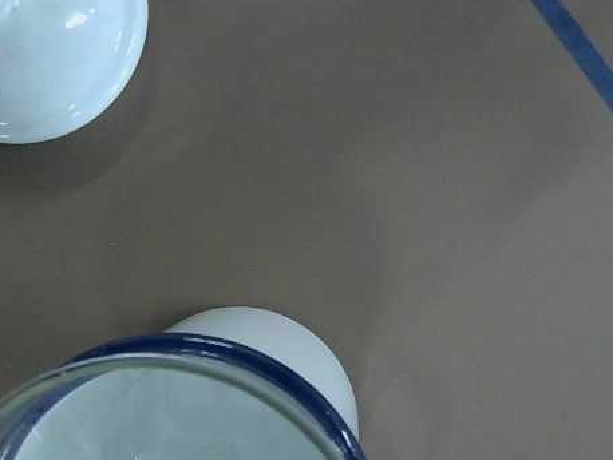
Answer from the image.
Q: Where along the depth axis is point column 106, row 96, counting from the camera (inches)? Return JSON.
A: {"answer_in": 10.0}
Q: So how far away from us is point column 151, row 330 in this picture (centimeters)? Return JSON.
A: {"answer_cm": 26.0}
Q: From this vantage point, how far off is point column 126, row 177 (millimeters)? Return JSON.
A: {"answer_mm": 260}
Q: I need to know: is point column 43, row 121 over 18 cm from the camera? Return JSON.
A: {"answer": true}
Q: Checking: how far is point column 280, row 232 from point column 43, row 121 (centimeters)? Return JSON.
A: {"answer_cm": 10.2}
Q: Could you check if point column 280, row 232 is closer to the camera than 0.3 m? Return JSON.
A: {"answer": true}
